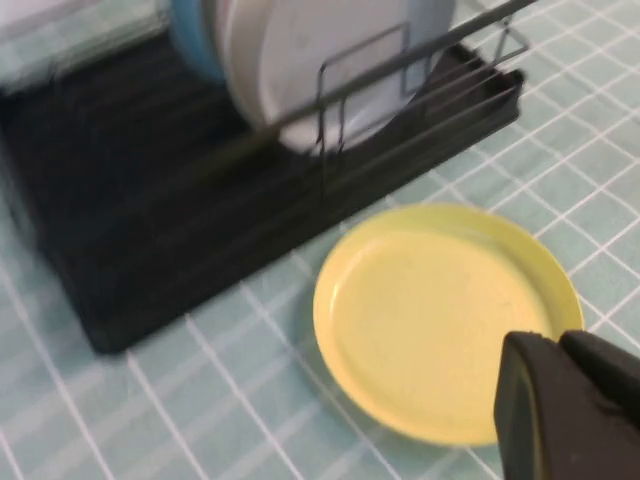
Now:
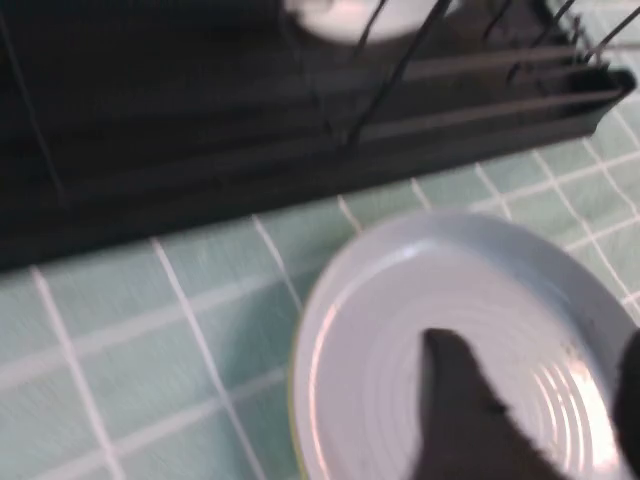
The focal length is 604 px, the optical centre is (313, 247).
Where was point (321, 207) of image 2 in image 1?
[330, 229]
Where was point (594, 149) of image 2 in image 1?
[521, 126]
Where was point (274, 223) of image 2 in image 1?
[303, 250]
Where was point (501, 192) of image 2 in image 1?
[450, 181]
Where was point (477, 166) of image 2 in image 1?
[431, 171]
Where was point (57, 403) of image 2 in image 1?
[207, 379]
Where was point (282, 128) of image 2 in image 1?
[292, 190]
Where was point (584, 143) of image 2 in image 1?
[512, 125]
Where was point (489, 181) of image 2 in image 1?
[440, 177]
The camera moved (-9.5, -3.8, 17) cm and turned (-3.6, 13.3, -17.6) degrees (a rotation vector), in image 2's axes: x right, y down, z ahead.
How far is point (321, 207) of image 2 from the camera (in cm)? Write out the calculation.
In image 1: (330, 229)
Lens distortion: small
With the camera's turn undone = (330, 229) rotated by (3.6, -13.3, 17.6) degrees = (201, 175)
Shift in x = 201 − 321 = -120 px
Pixels from centre = 201 − 313 = -112 px
Depth = (focal length × move right − pixels from centre × move ahead) / shift = (604 × (-9.5) − (-112) × 17) / (-120) = (-5738 − (-1904)) / (-120) = -3834 / (-120) = 31.9 cm
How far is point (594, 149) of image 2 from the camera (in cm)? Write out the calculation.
In image 1: (521, 126)
Lens distortion: small
With the camera's turn undone = (521, 126) rotated by (3.6, -13.3, 17.6) degrees = (407, 140)
Shift in x = 407 − 594 = -187 px
Pixels from centre = 407 − 313 = 94 px
Depth = (focal length × move right − pixels from centre × move ahead) / shift = (604 × (-9.5) − 94 × 17) / (-187) = (-5738 − 1598) / (-187) = -7336 / (-187) = 39.2 cm
